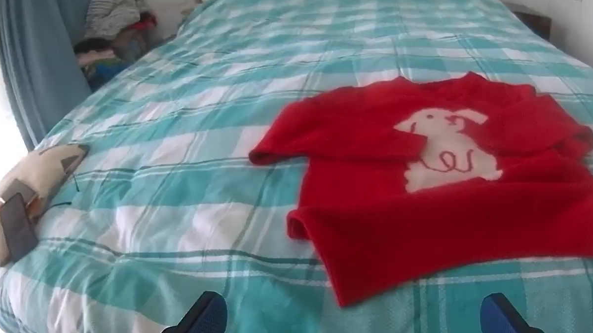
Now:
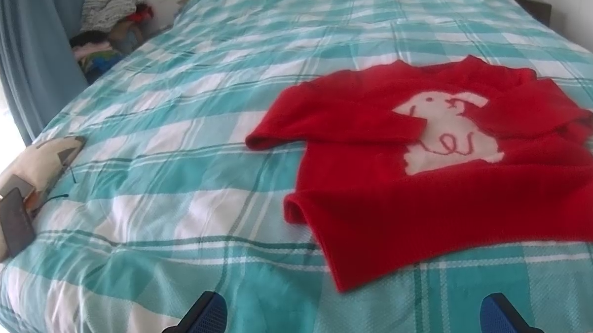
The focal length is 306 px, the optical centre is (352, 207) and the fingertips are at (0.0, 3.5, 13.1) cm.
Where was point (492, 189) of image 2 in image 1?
[491, 206]
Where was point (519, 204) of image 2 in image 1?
[516, 221]
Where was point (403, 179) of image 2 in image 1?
[403, 196]
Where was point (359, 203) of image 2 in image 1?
[360, 220]
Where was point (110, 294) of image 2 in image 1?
[113, 304]
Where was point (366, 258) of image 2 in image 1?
[367, 274]
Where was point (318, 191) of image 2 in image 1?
[320, 208]
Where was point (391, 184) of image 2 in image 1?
[392, 201]
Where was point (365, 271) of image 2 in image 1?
[366, 286]
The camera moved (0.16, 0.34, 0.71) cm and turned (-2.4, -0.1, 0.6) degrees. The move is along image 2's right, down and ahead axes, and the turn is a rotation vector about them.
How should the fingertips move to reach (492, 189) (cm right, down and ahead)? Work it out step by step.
Same point in image 1: (491, 206)
Lens distortion: small
With the camera's turn undone = (491, 206) rotated by (2.4, 0.1, -0.6) degrees = (492, 192)
Disparity in y = 192 - 189 = 3 px, too small to triangulate
Depth by eye: about 25.7 cm
Right of the camera: about 12.8 cm
Down from the camera: about -1.6 cm
Offset = (right, down, depth) - fingertips = (12.8, -1.6, 25.7) - (0.0, 3.5, 13.1) = (12.8, -5.1, 12.6) cm
Between the fingers? no
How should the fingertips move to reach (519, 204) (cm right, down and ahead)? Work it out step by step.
Same point in image 1: (516, 221)
Lens distortion: too large to triangulate
Depth by eye: about 25.4 cm
Right of the camera: about 15.5 cm
Down from the camera: about -0.2 cm
Offset = (right, down, depth) - fingertips = (15.5, -0.2, 25.4) - (0.0, 3.5, 13.1) = (15.5, -3.7, 12.3) cm
Between the fingers? no
